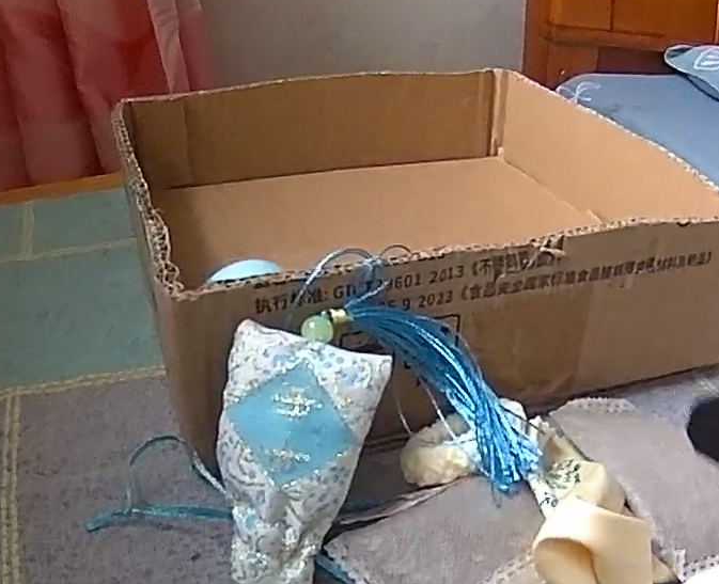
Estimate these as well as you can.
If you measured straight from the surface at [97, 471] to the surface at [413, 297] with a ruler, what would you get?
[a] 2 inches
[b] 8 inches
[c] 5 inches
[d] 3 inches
[c]

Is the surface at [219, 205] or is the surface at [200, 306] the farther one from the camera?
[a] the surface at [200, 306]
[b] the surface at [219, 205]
[b]

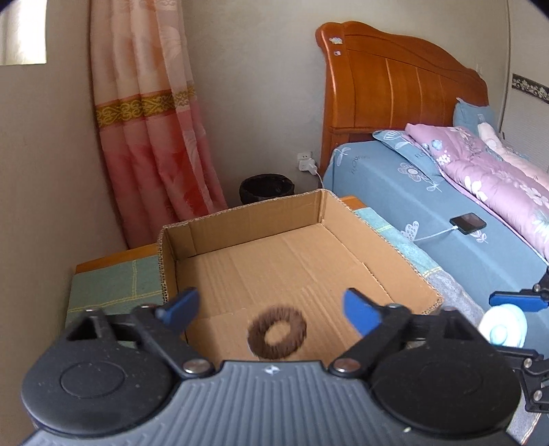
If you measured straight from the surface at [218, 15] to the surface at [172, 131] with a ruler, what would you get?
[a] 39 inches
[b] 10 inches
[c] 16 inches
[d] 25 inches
[d]

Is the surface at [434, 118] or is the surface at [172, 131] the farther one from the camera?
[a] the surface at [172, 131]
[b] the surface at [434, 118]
[b]

